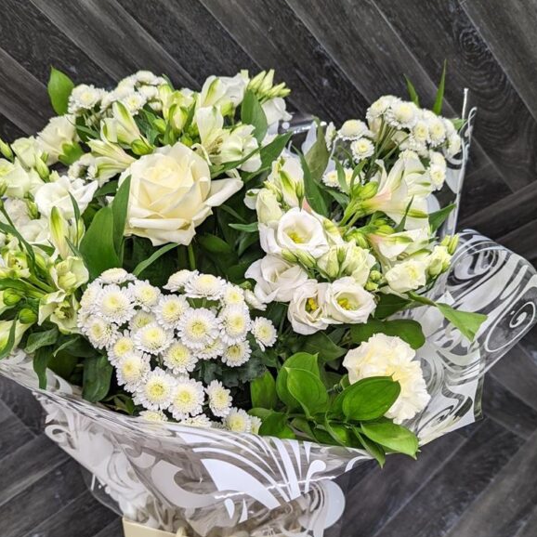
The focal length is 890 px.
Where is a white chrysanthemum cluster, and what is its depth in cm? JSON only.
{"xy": [175, 341], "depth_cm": 60.1}
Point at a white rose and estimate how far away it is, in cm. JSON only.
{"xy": [174, 194], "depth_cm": 59.3}
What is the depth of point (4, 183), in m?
0.663
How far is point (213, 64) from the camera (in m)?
1.082
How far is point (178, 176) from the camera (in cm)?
60.0
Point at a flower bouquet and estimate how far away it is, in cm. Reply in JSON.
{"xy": [228, 312], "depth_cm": 59.4}
